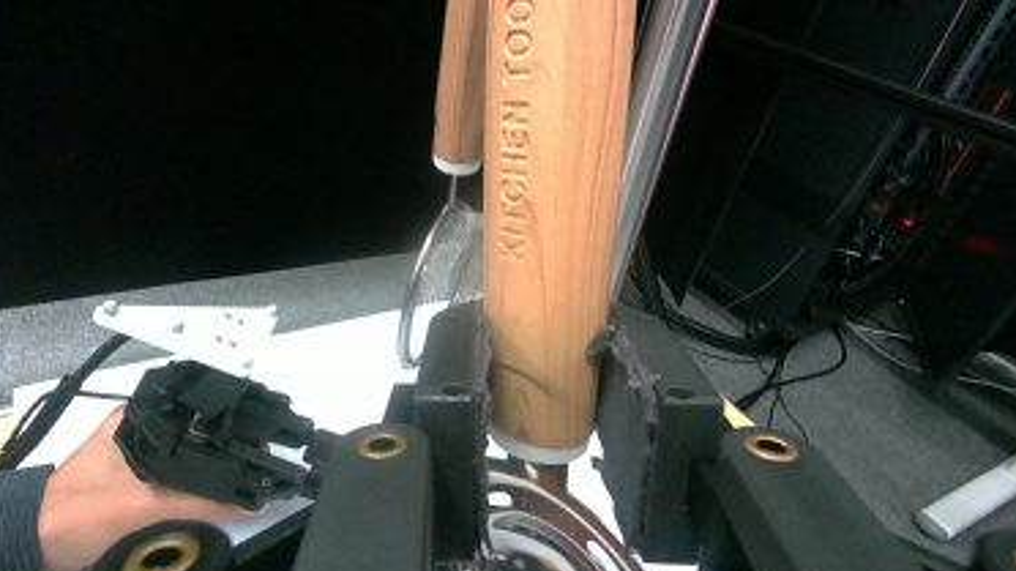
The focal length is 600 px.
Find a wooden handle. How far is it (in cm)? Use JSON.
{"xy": [558, 39], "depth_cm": 8.0}
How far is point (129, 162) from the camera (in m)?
1.16
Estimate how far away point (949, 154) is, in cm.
165.2
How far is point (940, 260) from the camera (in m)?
1.71
